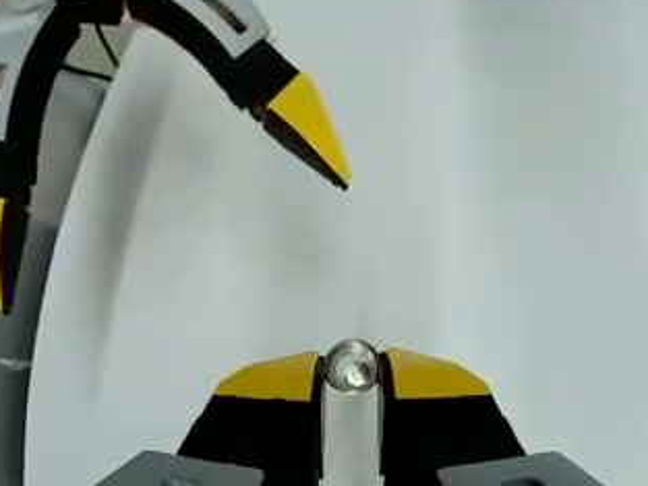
### Of the spot at <489, 228> and the spring at <350, 371>, is the latter farther from the camera? True or false?
False

### Of the spot at <303, 110> and the spot at <205, 164>, is the latter farther from the camera? True or false?
True

### Of the spot at <253, 56> and the spot at <406, 371>, is the latter farther from the camera? True or false?
False

